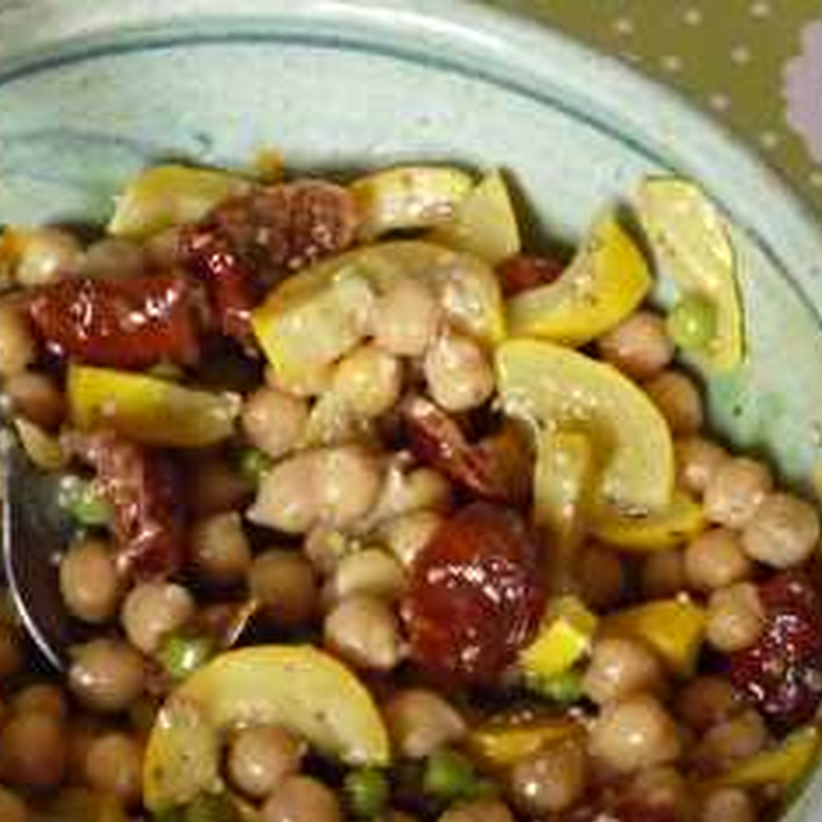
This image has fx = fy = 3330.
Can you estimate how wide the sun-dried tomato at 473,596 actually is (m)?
0.024 m
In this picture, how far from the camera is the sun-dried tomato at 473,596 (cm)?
60.6 cm
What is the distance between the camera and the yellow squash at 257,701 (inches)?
24.1 in
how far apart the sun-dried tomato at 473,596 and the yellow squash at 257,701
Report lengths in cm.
4.4 cm
